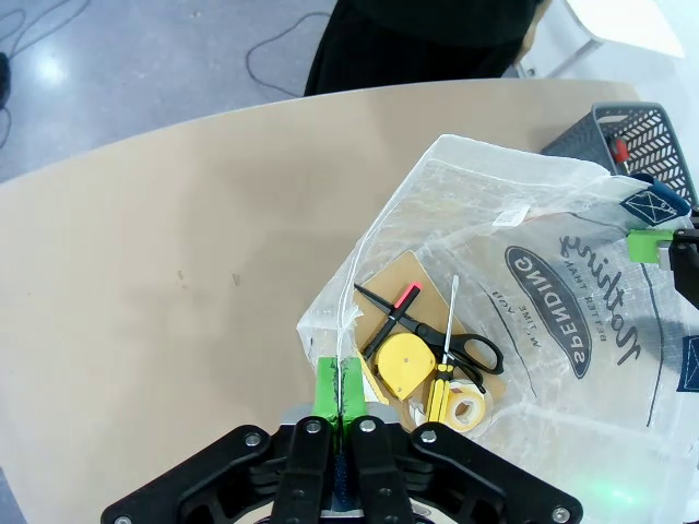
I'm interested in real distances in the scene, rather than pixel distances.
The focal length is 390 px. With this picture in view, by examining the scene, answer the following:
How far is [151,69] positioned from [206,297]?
4.916 ft

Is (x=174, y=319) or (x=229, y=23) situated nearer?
(x=174, y=319)

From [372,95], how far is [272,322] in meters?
0.31

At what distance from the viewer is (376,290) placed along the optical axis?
0.42 m

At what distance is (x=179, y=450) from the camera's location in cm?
36.3

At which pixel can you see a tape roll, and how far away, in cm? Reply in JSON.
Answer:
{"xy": [465, 411], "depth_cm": 37.1}

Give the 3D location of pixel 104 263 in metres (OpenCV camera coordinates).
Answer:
(-0.276, -0.021, 0.369)

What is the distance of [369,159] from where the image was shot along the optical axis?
45.4 cm

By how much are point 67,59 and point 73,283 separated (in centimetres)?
172.0

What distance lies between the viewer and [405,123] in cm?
47.2

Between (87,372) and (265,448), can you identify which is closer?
(265,448)

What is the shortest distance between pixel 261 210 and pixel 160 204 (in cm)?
11.6

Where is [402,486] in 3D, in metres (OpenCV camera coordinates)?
(0.010, 0.045, 0.079)

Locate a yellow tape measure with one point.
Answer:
(400, 365)

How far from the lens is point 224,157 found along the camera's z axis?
41.5 centimetres

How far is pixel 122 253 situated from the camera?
1.232ft

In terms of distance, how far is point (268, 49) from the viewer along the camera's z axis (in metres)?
1.46

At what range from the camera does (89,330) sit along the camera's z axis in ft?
1.17

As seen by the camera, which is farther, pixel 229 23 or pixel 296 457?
pixel 229 23
